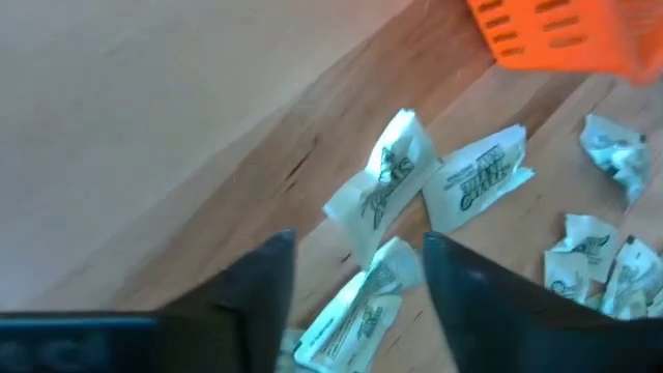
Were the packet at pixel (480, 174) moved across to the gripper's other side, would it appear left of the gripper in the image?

Yes.

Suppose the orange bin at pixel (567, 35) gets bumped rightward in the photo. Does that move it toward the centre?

No.

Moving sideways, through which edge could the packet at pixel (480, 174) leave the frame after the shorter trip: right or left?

Right.

